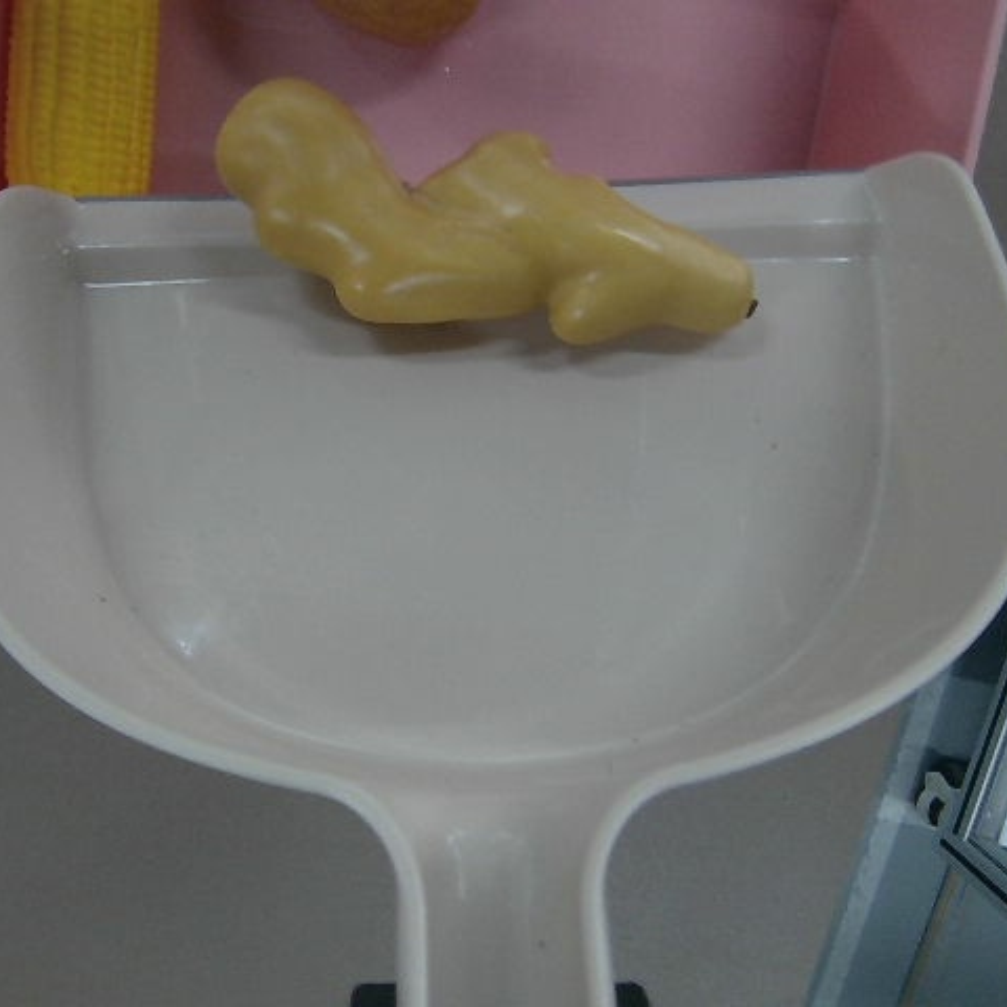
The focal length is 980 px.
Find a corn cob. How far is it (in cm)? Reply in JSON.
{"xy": [80, 53], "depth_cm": 33.0}
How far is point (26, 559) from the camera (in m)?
0.184
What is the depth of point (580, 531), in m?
0.214
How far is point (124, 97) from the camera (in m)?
0.340
